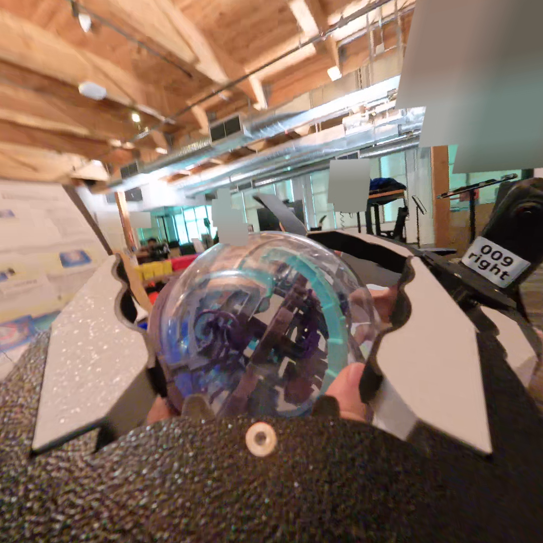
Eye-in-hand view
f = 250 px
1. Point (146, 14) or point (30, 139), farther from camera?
Farther: point (30, 139)
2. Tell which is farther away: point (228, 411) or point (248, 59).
That would be point (248, 59).
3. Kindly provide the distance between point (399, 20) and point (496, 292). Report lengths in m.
Close to 4.21m.
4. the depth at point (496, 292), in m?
0.20m.
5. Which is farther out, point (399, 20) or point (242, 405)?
Point (399, 20), it's more distant.
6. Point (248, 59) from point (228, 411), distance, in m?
Close to 4.62m.
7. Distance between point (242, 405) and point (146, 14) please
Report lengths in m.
3.47m or so.
